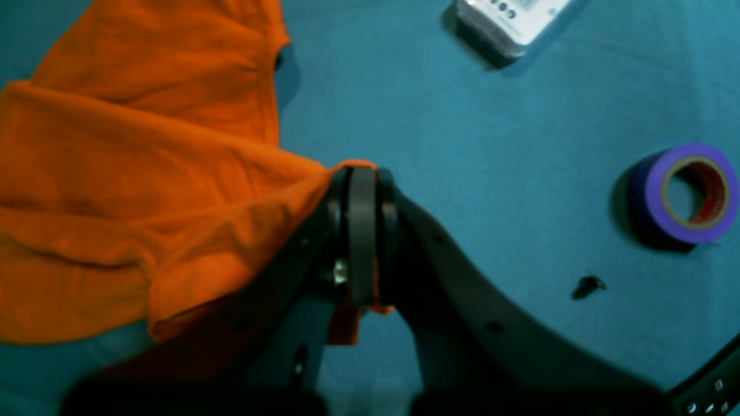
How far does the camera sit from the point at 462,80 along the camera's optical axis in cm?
18.9

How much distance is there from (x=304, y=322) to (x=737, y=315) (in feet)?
0.788

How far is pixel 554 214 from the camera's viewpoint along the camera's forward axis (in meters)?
0.182

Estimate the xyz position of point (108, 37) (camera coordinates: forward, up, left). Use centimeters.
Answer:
(20.2, 11.1, 17.0)

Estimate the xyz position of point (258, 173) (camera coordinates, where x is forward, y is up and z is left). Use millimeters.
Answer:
(198, 22, 70)

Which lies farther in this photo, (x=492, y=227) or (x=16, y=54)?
(x=16, y=54)

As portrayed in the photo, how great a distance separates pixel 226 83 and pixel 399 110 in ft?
0.366

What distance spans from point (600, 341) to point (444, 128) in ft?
0.493

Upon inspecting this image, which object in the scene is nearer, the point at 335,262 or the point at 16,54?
the point at 335,262

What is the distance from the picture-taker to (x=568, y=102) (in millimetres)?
182

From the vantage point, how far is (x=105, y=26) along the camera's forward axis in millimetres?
201

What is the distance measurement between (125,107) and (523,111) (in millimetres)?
250

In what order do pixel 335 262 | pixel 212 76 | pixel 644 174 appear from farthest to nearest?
pixel 212 76 > pixel 644 174 > pixel 335 262

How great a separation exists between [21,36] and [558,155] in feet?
1.255

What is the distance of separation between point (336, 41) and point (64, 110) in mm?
185

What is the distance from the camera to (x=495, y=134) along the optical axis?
0.610ft

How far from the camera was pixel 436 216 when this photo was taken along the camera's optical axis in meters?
0.189

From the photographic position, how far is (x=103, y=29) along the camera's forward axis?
0.202m

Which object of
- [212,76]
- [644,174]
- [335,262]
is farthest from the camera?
[212,76]

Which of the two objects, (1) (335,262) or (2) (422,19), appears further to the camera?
(2) (422,19)

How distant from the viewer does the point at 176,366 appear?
49mm

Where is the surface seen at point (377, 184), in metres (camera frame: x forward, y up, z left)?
(0.102, 0.008, -0.002)

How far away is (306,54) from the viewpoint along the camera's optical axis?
200mm
